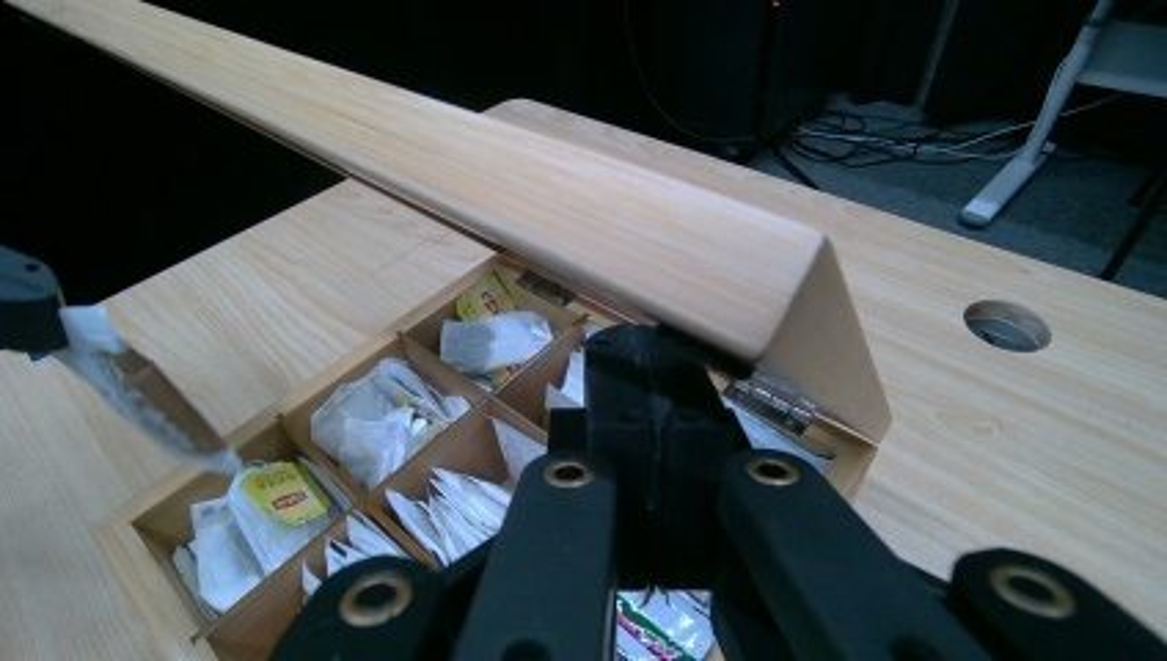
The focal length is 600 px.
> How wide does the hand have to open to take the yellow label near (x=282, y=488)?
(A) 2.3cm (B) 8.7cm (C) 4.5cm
A
